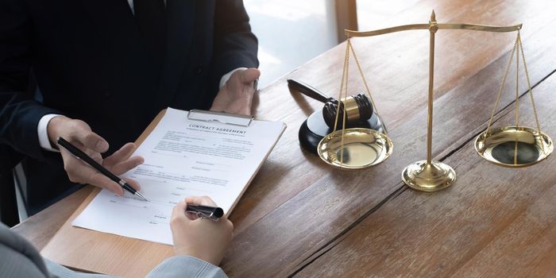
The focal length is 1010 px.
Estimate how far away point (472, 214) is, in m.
1.18
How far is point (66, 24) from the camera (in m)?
1.49
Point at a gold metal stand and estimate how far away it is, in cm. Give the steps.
Pixel: (430, 167)
Edges: (428, 191), (433, 10)
Size in pixels = sqrt((433 - 428)**2 + (191 - 10)**2) = 181 px
Actual size ~ 22.2 cm
Depth = focal length * actual size / size in pixels = 1010 * 22.2 / 181 = 123.9 cm
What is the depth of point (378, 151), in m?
1.27
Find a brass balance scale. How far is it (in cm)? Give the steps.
Pixel: (429, 169)
Edges: (321, 140), (537, 118)
Size in pixels = sqrt((537 - 321)**2 + (140 - 118)**2) = 217 px
Actual size ~ 27.1 cm
Depth = focal length * actual size / size in pixels = 1010 * 27.1 / 217 = 126.1 cm
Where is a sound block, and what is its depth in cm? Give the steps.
Pixel: (322, 129)
Edges: (299, 134), (380, 121)
Size in pixels = sqrt((380 - 299)**2 + (134 - 121)**2) = 82 px
Actual size ~ 10.9 cm
Depth = focal length * actual size / size in pixels = 1010 * 10.9 / 82 = 134.3 cm
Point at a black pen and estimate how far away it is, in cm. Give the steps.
Pixel: (98, 167)
Edges: (58, 139), (146, 200)
Size in pixels = sqrt((146 - 58)**2 + (200 - 139)**2) = 107 px
Actual size ~ 13.7 cm
Depth = focal length * actual size / size in pixels = 1010 * 13.7 / 107 = 129.3 cm
